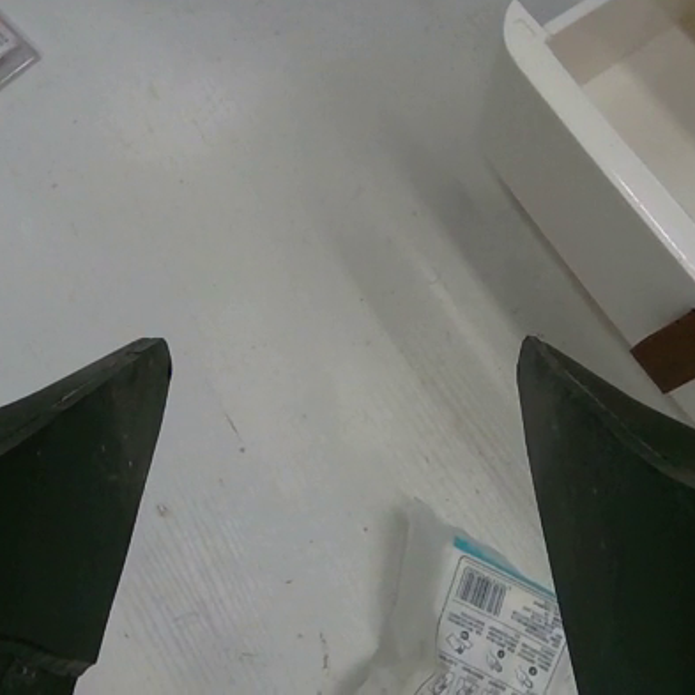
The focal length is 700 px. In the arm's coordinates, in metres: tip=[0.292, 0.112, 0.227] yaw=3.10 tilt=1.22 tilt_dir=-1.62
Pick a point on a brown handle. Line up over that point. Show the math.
Brown handle: at (683, 351)
Where the gripper would land: (349, 451)
Gap right in the image ≈ 0.115 m
Gap up in the image ≈ 0.023 m
Image right, in the arm's axes = (cos(yaw), sin(yaw)) = (cos(3.10), sin(3.10)) = (-0.999, 0.042)
Image up, in the arm's axes = (-sin(yaw), cos(yaw)) = (-0.042, -0.999)
Move = gap right × image right + gap up × image up = 0.115 × (-0.999, 0.042) + 0.023 × (-0.042, -0.999) = (-0.116, -0.018) m
Goal = tip + move = (0.292, 0.112) + (-0.116, -0.018) = (0.176, 0.094) m
Length of the move = √((-0.116)² + (-0.018)²) = 0.117 m
Lined up already (within 0.02 m)? 0.117 ≥ 0.02, so no
